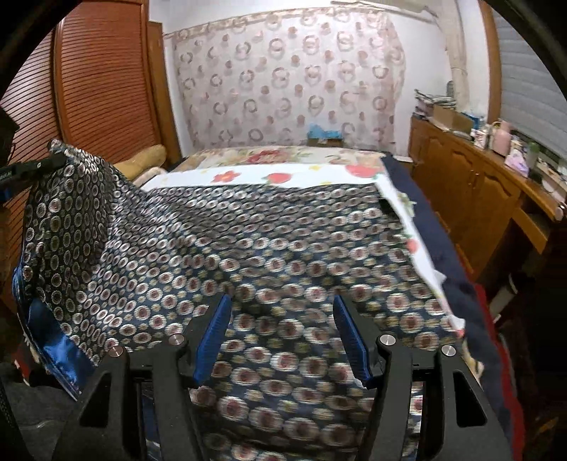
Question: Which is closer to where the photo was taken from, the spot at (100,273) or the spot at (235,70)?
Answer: That would be the spot at (100,273).

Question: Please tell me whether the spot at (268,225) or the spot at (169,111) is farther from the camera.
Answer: That would be the spot at (169,111).

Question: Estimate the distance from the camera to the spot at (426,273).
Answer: It's 0.7 feet away.

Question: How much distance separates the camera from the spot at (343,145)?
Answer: 5.9 feet, roughly.

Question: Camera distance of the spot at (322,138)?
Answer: I'd say 5.9 feet.

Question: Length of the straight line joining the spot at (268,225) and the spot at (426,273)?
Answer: That's roughly 0.6 feet.

